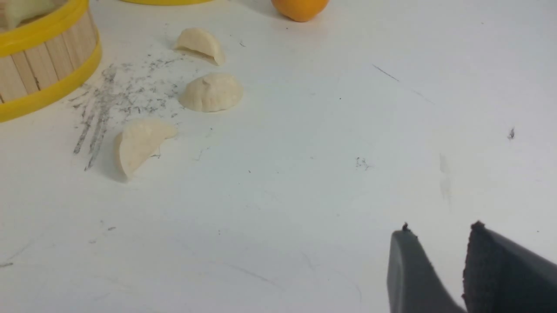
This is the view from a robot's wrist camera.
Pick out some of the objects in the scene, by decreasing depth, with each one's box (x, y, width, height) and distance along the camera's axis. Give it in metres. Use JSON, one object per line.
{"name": "white dumpling", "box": [174, 28, 51, 38], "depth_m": 0.410}
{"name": "white dumpling", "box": [179, 73, 64, 39], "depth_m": 0.349}
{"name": "yellow bamboo steamer basket", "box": [0, 0, 101, 122], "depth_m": 0.325}
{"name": "white dumpling", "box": [115, 119, 63, 59], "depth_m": 0.291}

